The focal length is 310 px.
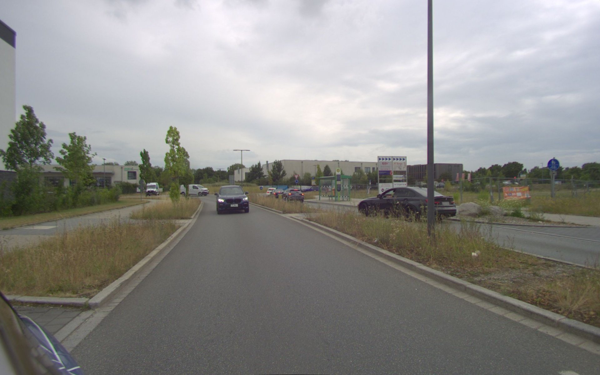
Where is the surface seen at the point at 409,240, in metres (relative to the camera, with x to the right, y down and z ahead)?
(2.35, 1.07, 6.43)

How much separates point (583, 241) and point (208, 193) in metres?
56.2

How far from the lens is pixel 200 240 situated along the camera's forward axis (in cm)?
923

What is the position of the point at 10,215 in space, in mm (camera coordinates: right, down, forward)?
(-14291, 1434, 15640)

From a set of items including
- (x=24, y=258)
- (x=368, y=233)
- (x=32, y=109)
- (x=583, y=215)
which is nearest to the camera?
(x=24, y=258)

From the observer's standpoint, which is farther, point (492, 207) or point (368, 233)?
point (492, 207)

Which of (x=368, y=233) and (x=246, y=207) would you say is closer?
(x=368, y=233)

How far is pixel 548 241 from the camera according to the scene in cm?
809

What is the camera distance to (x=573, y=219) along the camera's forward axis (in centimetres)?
1267

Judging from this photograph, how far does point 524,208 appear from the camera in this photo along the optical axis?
13397mm

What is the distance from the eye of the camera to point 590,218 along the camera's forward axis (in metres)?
13.0

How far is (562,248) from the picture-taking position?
6899mm

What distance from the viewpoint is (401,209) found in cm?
905

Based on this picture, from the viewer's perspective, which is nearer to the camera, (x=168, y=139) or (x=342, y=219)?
(x=342, y=219)

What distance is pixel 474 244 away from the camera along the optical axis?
6.29 meters

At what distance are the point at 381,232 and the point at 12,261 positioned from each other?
796 centimetres

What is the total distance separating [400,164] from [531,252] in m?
15.9

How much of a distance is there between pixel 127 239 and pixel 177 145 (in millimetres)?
16546

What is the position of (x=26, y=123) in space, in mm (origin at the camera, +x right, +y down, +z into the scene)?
(-17305, -3903, 20053)

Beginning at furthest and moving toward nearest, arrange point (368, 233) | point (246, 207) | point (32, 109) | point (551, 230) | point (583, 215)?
point (32, 109), point (246, 207), point (583, 215), point (551, 230), point (368, 233)

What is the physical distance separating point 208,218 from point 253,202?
526 inches

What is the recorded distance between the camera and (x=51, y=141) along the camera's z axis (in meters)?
21.1

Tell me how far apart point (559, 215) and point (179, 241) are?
16208mm
